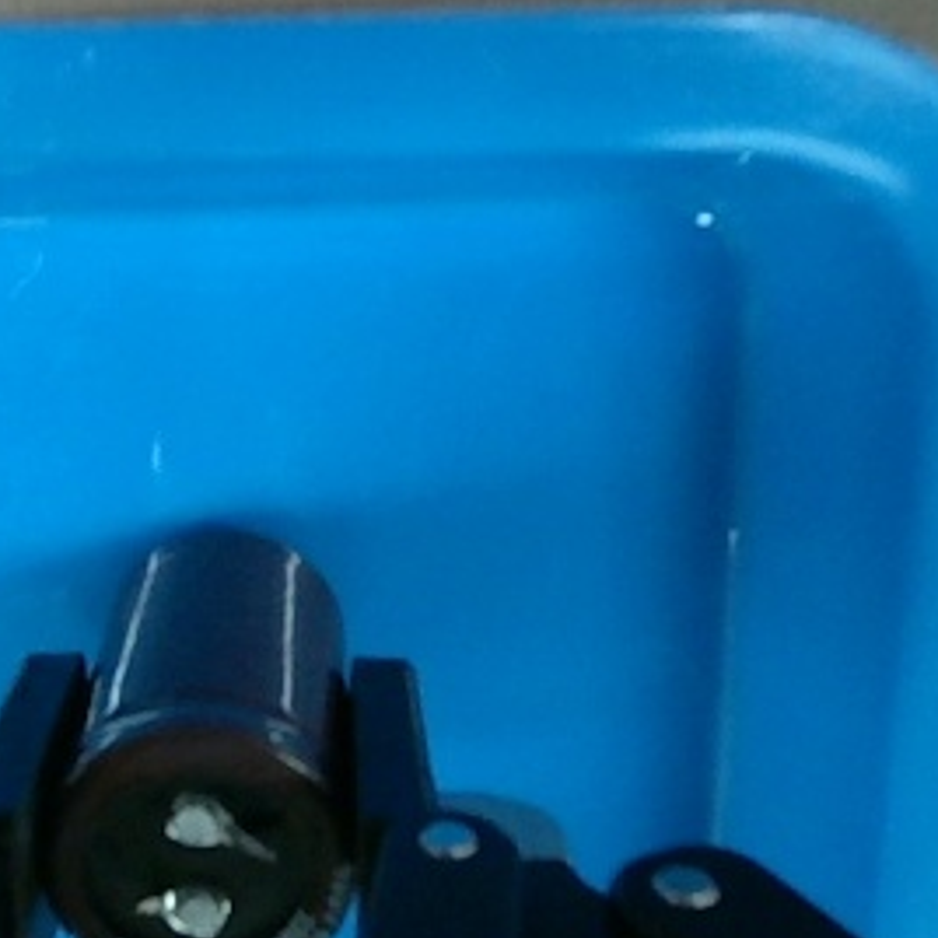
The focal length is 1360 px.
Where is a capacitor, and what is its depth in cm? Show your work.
Pixel: (197, 862)
Endpoints: (75, 763), (334, 763)
Apparent size = 334 - 75 = 259 px
True size ≈ 2.4 cm
Distance = focal length · true size / apparent size = 1360 · 2.4 / 259 = 12.6 cm
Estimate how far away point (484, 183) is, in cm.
16.2
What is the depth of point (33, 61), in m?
0.131
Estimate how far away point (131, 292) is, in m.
0.165
